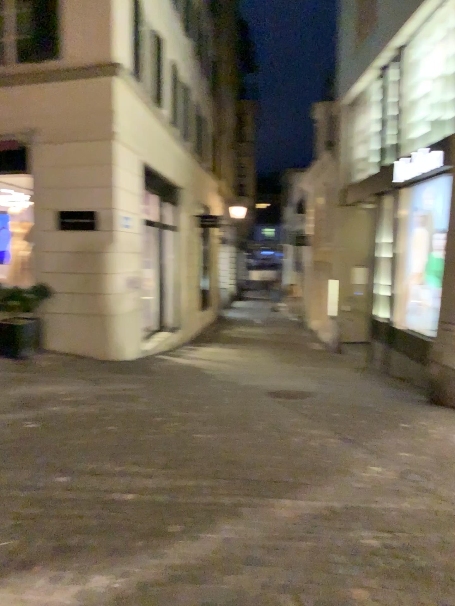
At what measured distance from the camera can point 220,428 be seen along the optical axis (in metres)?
4.95

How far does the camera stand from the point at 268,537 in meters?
2.71

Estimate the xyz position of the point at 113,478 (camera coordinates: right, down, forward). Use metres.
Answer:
(-0.79, 1.27, 3.52)

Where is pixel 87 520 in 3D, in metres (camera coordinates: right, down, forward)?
(-0.78, 1.27, 2.85)

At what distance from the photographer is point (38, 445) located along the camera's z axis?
165 inches

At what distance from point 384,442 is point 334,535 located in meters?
2.02

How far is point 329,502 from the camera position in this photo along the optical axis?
10.6ft

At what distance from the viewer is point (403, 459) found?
165 inches

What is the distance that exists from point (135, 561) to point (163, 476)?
3.87 ft

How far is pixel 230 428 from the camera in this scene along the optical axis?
4957mm

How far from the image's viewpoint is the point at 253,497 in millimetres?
3264

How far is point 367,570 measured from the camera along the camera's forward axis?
2.43 metres

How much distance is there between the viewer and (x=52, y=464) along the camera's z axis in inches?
148

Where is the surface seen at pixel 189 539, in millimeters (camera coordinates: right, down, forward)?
(-194, 1280, 2654)
